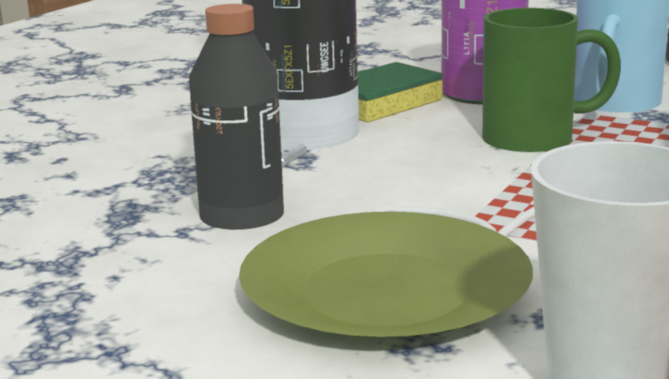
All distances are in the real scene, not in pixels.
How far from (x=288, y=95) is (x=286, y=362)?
0.330m

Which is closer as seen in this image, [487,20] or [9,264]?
[9,264]

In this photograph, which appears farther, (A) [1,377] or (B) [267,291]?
(B) [267,291]

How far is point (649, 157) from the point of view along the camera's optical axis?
1.755 feet

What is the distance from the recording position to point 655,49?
3.074 feet

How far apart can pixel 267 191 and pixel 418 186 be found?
0.395ft

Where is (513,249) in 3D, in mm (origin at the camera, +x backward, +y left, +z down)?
(-660, -103, 35)

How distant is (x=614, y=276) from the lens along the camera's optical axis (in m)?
0.483

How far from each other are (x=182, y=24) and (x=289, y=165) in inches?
19.66

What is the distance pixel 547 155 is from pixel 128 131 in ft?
1.623

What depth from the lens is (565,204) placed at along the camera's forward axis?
482 mm

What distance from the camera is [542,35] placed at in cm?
83.2

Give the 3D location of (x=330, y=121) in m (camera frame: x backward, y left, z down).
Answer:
(-0.883, 0.003, -0.052)

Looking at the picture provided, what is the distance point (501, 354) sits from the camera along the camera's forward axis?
58.1cm

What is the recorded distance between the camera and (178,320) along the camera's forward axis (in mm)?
626

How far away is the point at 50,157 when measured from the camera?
88.6cm

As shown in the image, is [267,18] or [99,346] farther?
[267,18]

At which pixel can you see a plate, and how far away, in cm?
[386,273], 66.4 cm
